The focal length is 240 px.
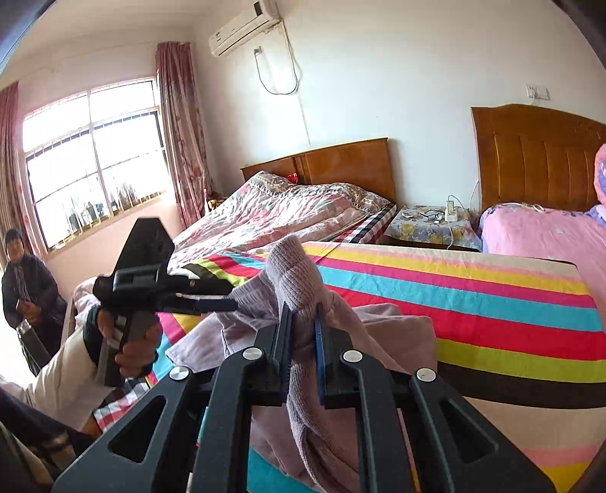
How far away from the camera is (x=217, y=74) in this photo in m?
1.950

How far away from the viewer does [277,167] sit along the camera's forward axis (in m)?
2.035

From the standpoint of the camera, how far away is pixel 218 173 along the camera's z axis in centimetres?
262.5

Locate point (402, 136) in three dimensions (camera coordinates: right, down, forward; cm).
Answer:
(66.7, -74.7, 136.5)

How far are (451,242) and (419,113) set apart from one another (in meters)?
0.859

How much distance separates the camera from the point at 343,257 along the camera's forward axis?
595 mm

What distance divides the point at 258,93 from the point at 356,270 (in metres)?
2.042

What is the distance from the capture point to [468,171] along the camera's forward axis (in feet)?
3.905

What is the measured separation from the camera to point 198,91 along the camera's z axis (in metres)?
2.211

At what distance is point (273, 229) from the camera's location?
1239mm

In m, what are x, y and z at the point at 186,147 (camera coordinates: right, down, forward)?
(-1.196, -1.023, 2.066)

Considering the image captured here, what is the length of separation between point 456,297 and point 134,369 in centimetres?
48.0

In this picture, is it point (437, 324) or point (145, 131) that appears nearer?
point (437, 324)

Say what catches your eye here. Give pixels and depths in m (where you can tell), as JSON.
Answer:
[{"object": "waistband", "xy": [293, 273]}, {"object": "nightstand", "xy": [429, 224], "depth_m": 1.171}, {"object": "floral quilt", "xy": [286, 204], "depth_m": 1.687}, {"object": "person", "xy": [23, 281]}, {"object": "pink bed", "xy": [540, 236]}]

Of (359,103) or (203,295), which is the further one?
(359,103)

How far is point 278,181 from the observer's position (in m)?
1.916

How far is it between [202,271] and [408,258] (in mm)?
568

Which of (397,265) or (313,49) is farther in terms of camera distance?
(313,49)
